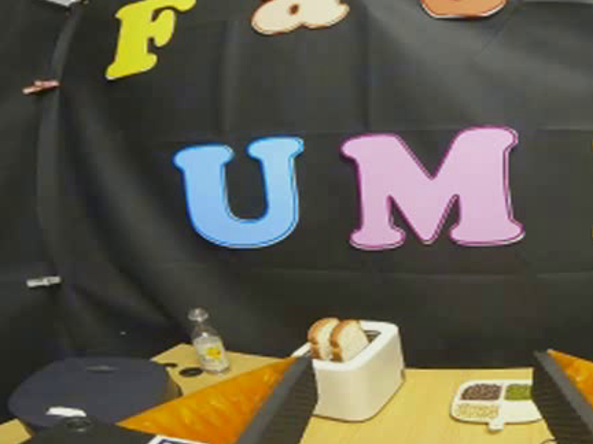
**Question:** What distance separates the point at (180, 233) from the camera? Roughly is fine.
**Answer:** 104 cm

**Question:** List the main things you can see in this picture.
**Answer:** Toaster, bread slices, clear bottle, compartment tray, dark rounded object, table, letters, black cloth, gripper fingers

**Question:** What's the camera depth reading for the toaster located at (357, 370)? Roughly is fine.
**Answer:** 58 cm

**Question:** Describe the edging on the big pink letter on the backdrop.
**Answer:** It has a darker purple outline running around its edge.

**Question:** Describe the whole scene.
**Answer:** A light wooden table stands in front of a black cloth backdrop decorated with large colorful letters. On the table are a white toaster holding bread, a clear bottle and a pale tray with small compartments, with a dark rounded object at the left. The gripper's orange and black fingers reach in from the lower edges.

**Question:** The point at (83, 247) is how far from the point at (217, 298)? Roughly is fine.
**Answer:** 44 cm

